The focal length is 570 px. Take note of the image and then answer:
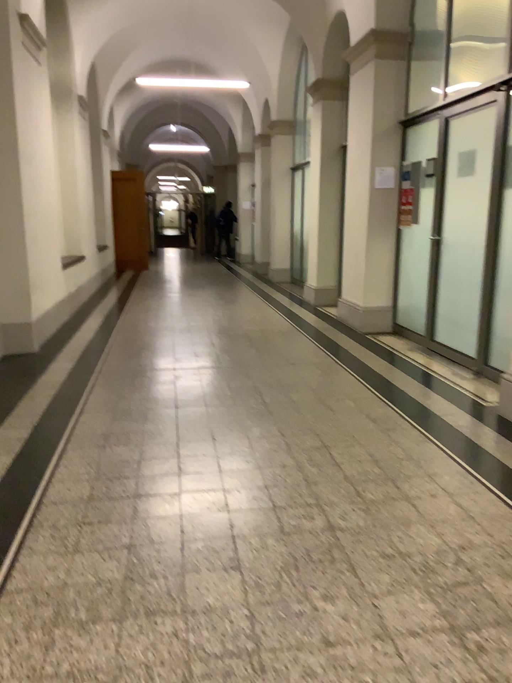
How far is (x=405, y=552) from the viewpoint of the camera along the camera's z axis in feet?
6.94

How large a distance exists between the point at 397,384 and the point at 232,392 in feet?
4.10

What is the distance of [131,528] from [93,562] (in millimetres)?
249

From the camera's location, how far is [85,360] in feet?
16.1

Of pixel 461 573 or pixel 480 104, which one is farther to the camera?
pixel 480 104

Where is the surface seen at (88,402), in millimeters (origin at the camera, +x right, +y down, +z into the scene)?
(-1129, 466, 3826)

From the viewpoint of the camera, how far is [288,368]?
4.68 m

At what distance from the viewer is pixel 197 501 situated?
2.50 meters

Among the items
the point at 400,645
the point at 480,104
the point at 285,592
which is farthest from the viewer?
the point at 480,104

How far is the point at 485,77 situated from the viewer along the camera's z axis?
4184 millimetres

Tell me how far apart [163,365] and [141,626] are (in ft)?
10.1

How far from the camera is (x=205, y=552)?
2.12 metres

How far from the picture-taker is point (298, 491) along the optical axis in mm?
2600

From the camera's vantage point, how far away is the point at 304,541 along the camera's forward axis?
2.19 meters

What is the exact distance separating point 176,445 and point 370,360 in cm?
233

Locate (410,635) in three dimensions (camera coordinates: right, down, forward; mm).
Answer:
(466, 901, 1694)

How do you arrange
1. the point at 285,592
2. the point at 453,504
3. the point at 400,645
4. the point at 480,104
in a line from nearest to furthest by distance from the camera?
the point at 400,645
the point at 285,592
the point at 453,504
the point at 480,104

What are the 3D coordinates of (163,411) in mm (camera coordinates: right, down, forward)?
(-600, 499, 3676)

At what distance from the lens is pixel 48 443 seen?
10.4 feet

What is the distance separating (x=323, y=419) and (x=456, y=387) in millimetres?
1249

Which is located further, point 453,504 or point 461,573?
point 453,504

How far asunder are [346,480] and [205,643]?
1.22 metres
